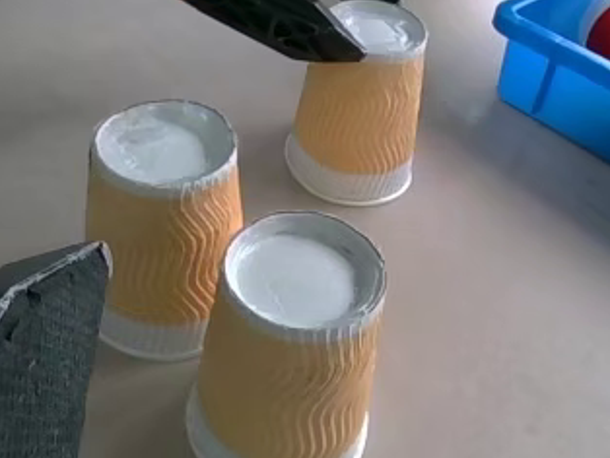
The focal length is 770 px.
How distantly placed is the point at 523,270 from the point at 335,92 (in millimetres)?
128

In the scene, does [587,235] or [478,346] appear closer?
[478,346]

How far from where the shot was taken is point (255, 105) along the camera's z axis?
44.4 centimetres

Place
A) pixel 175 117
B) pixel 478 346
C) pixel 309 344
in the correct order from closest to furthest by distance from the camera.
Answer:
pixel 309 344 → pixel 175 117 → pixel 478 346

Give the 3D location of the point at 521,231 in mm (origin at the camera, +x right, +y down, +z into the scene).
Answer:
(113, 1, 397)

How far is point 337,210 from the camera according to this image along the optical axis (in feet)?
1.275

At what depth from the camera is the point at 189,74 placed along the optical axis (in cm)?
45.9

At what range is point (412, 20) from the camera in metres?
0.371

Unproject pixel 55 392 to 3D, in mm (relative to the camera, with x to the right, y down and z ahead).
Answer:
(-27, 18, 86)

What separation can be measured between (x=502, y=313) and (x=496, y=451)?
0.072 meters

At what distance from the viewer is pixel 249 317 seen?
0.240 metres

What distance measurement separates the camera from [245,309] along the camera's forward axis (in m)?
0.241

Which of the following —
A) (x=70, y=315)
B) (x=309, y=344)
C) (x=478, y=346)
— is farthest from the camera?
(x=478, y=346)

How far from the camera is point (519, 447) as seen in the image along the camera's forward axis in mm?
304

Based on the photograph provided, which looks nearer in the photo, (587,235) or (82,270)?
(82,270)

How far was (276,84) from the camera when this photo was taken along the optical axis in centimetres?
46.1

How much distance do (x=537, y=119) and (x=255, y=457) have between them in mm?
294

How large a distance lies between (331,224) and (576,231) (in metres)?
0.187

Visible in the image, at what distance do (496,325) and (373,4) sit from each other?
0.536 ft

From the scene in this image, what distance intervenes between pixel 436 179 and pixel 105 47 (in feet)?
0.718

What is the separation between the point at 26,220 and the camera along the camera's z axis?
0.364 m

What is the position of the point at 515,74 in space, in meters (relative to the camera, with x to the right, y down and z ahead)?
(0.129, -0.095, 0.463)

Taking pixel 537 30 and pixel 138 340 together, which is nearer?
pixel 138 340
